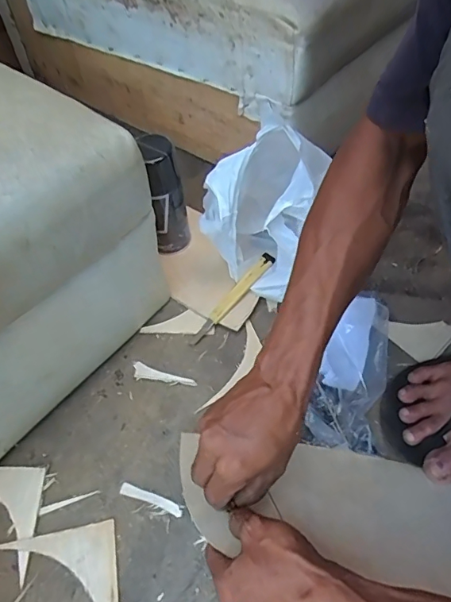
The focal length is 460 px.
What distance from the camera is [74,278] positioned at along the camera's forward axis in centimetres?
46.5

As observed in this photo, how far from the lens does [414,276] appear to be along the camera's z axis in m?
0.675

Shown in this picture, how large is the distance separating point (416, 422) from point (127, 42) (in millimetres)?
743

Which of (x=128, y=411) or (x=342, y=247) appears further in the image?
(x=128, y=411)

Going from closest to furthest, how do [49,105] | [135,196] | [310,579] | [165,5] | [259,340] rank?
[310,579] → [49,105] → [135,196] → [259,340] → [165,5]

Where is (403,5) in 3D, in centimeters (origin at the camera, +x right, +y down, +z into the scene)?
(29.0, -48.1, 74.2)

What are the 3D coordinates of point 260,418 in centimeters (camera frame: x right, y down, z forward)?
(2.8, 9.6, 37.9)

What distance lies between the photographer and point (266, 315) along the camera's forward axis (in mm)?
647

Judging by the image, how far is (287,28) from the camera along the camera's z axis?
0.575 metres

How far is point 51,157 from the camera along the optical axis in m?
0.404

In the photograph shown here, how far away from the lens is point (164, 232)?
2.206 ft

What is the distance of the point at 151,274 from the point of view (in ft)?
1.907

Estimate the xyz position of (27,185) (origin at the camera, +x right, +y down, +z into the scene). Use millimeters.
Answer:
(-166, -97, 389)

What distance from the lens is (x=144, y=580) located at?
0.459 m

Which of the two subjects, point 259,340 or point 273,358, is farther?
point 259,340

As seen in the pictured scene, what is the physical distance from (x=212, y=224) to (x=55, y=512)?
0.379 metres

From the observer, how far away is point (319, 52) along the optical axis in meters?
0.616

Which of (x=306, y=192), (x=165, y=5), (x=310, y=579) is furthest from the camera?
(x=165, y=5)

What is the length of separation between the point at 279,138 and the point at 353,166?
17.4cm

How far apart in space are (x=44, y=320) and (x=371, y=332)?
366 mm

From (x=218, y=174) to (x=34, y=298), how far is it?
10.05 inches

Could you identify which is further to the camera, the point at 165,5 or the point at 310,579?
the point at 165,5

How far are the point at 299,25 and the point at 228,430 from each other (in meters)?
0.497
